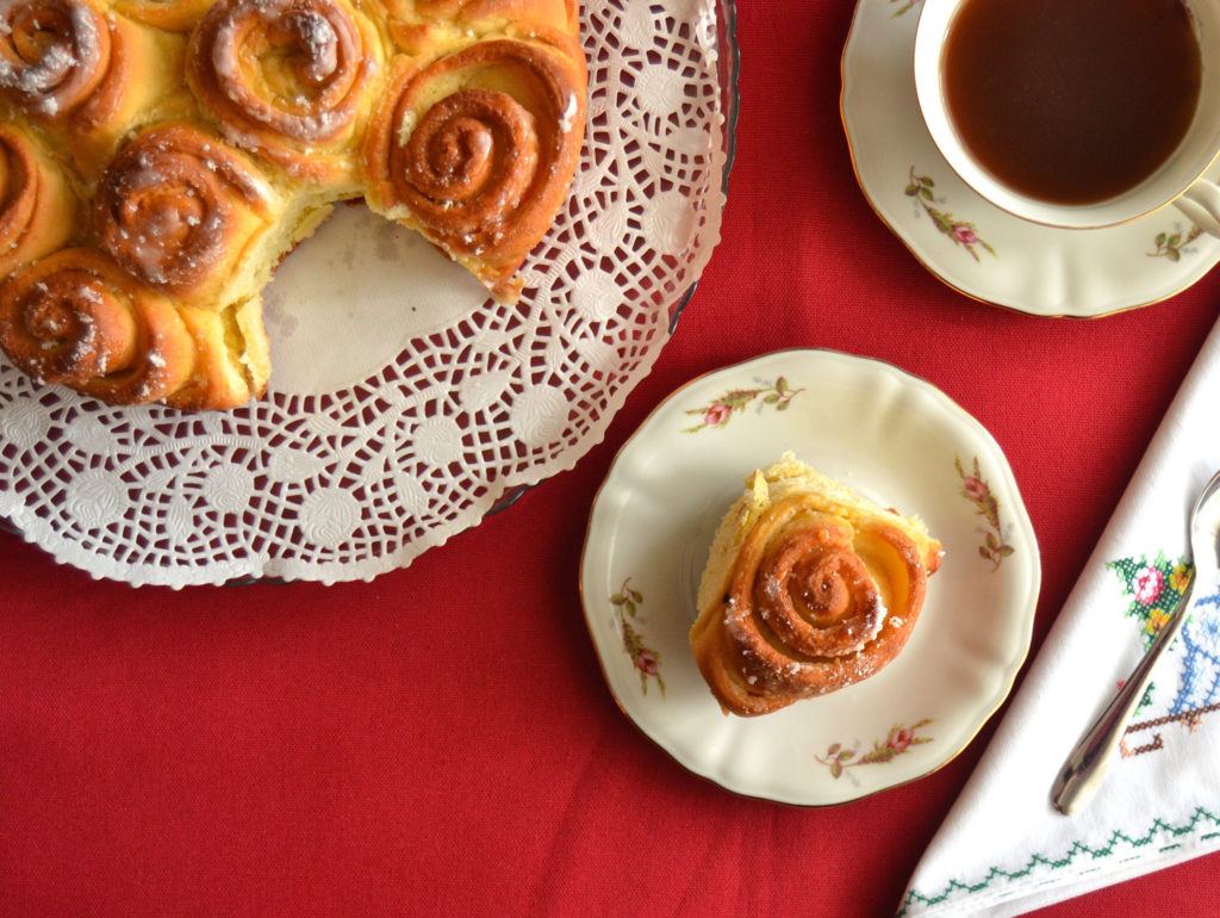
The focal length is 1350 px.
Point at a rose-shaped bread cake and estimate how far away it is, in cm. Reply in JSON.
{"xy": [805, 590], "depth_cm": 44.1}
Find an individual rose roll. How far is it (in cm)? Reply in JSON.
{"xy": [481, 150], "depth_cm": 42.3}
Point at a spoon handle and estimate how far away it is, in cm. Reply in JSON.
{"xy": [1112, 721], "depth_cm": 49.4}
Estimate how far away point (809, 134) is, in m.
0.486
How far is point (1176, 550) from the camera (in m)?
0.494
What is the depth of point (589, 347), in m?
0.461
